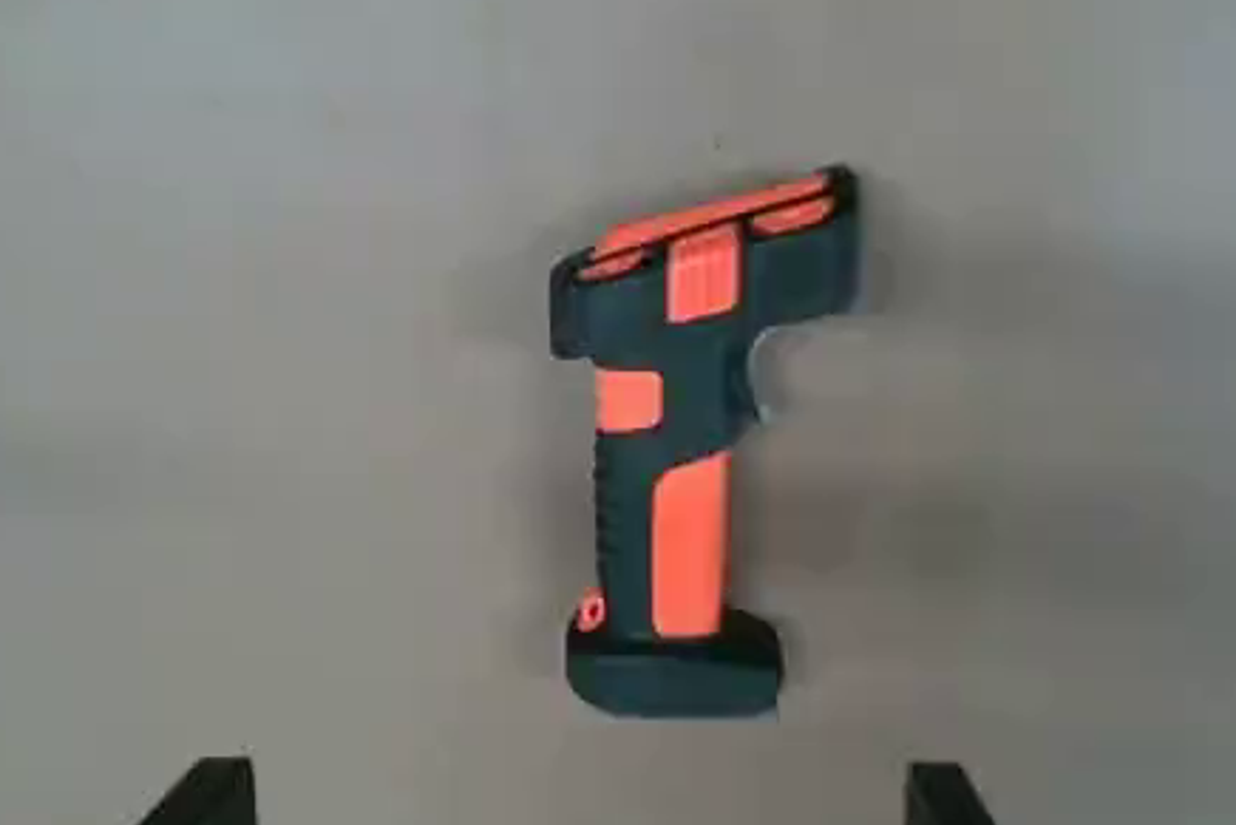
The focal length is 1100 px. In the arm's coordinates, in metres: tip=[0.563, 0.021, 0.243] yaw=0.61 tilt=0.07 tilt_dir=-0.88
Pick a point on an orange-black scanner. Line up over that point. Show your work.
Orange-black scanner: pixel (684, 435)
Spot straight below the gripper: (627, 454)
Gap right in the image ≈ 0.019 m
Gap up in the image ≈ 0.006 m
Image right, in the arm's axes = (cos(yaw), sin(yaw)) = (cos(0.61), sin(0.61)) = (0.820, 0.573)
Image up, in the arm's axes = (-sin(yaw), cos(yaw)) = (-0.573, 0.820)
Move = gap right * image right + gap up * image up = 0.019 * (0.820, 0.573) + 0.006 * (-0.573, 0.820) = (0.012, 0.016) m
New position = tip + move = (0.563, 0.021) + (0.012, 0.016) = (0.575, 0.037) m
Distance to move = sqrt(0.012^2 + 0.016^2) = 0.02000 m
Lined up before the move (within 0.02 m)? 0.02000 >= 0.02, so no
